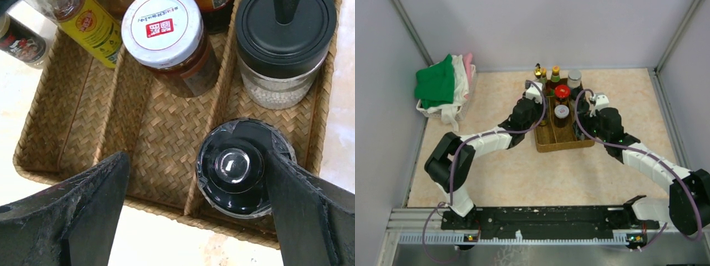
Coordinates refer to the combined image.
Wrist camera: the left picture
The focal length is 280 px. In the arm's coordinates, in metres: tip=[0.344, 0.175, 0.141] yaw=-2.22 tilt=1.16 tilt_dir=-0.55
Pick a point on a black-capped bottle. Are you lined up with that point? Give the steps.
Black-capped bottle: at (240, 168)
Spot straight below the gripper: (199, 158)
Gap right in the picture ≈ 0.024 m
Gap up in the picture ≈ -0.007 m
Picture right, in the arm's axes = (cos(yaw), sin(yaw)) = (cos(-2.22), sin(-2.22)) = (-0.605, -0.797)
Picture up, in the arm's axes = (-sin(yaw), cos(yaw)) = (0.797, -0.605)
Move = gap right × picture right + gap up × picture up = 0.024 × (-0.605, -0.797) + (-0.007) × (0.797, -0.605) = (-0.020, -0.015) m
New position = tip + move = (0.344, 0.175) + (-0.020, -0.015) = (0.324, 0.160) m
Distance to move = √((-0.020)² + (-0.015)²) = 0.025 m
Lined up (within 0.02 m)? 0.025 ≥ 0.02, so no
